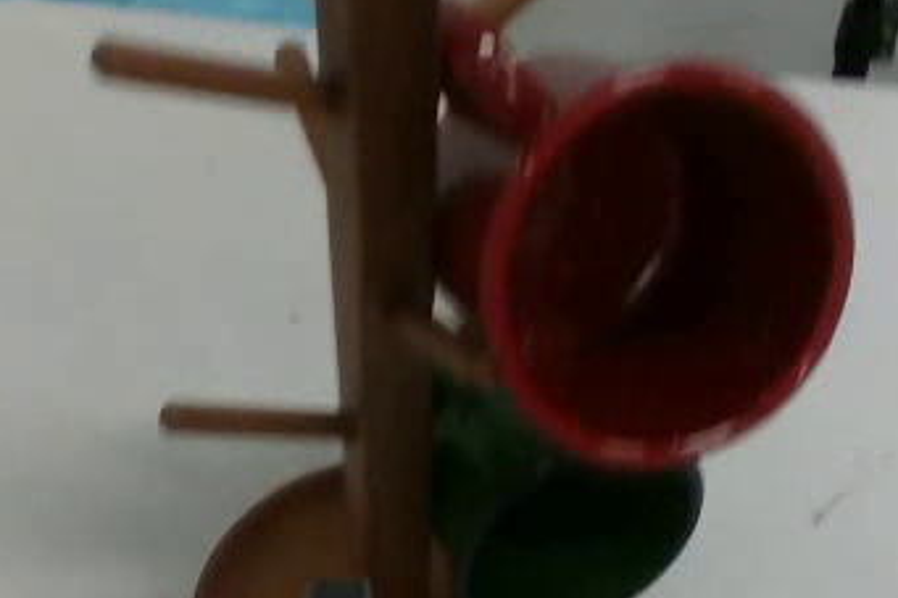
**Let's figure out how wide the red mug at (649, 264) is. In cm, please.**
Width-wise, the red mug at (649, 264) comes in at 10.5 centimeters.

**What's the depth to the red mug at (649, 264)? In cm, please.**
Along the camera's viewing axis, the red mug at (649, 264) is 48.2 centimeters out.

